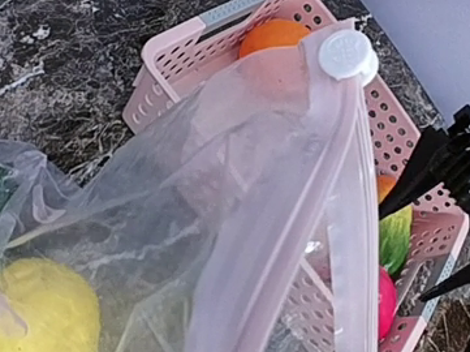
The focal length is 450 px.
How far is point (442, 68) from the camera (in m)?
0.607
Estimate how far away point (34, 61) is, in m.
0.328
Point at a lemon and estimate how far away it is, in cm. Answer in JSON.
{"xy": [43, 322], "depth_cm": 20.2}
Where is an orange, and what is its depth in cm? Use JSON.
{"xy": [275, 35], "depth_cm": 37.2}
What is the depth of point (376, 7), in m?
0.631
